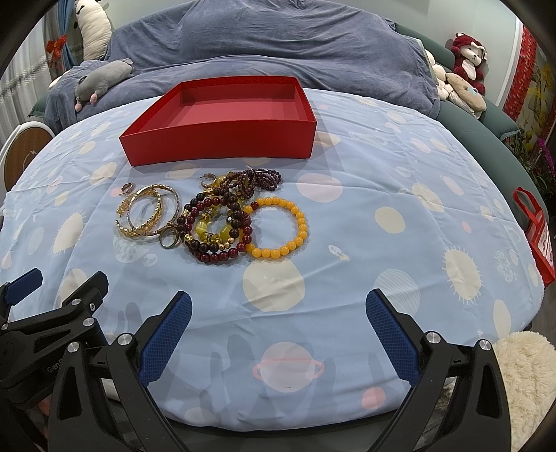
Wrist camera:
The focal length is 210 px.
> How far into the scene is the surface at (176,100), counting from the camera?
32.6 centimeters
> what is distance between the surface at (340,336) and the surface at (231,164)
20.5 centimeters
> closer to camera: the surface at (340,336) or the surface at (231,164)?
the surface at (340,336)
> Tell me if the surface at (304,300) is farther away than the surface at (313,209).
no
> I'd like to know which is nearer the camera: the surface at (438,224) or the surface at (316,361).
the surface at (316,361)
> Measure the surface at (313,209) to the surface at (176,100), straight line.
35.6 centimeters
